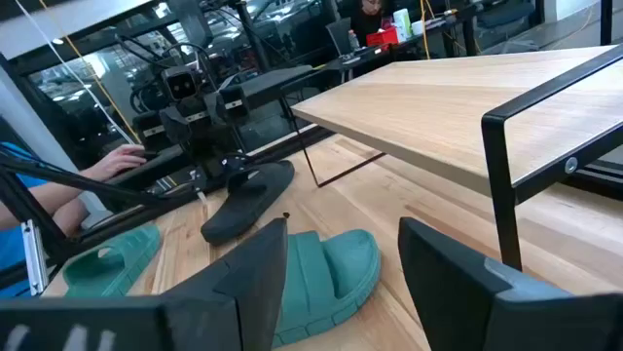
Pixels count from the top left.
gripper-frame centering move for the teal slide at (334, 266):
0.7 centimetres to the right; 14.1 centimetres down.
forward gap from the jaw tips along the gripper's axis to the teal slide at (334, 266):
17.0 centimetres.
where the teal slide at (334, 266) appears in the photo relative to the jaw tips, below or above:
Below.
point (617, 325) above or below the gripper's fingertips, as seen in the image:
Below.
